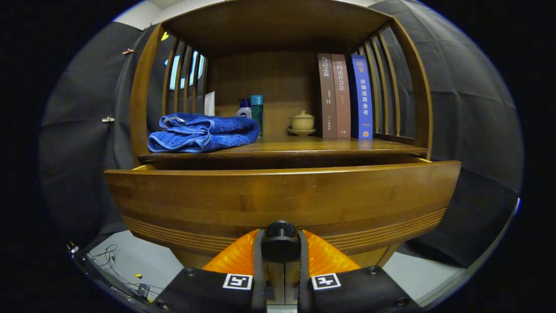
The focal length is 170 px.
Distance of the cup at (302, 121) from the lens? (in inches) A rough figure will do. about 18 inches
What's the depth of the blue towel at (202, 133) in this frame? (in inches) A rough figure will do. about 9 inches
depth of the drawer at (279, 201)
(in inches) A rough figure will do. about 6 inches
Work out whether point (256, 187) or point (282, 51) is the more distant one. point (282, 51)
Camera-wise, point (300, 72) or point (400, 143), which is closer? point (400, 143)
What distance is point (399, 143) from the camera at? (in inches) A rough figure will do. about 11 inches
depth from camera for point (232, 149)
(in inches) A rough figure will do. about 10 inches
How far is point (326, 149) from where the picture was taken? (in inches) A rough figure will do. about 9 inches
